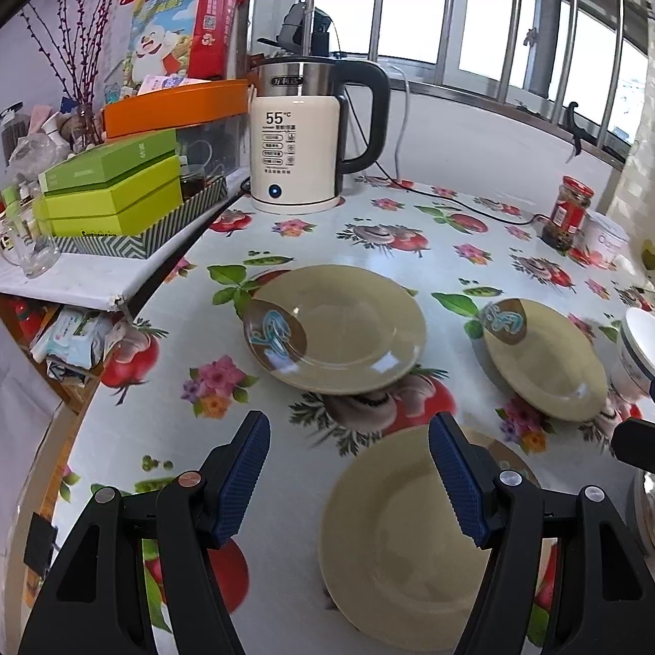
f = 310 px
Query: If the arm must stay on the far side of the red-lidded jar from the cream kettle, which side of the red-lidded jar should it be on, left or right?
Result: right
Query: To start with the rightmost of the two items in the image, which should the arm pick up, the cream kettle or the red-lidded jar?
Result: the red-lidded jar
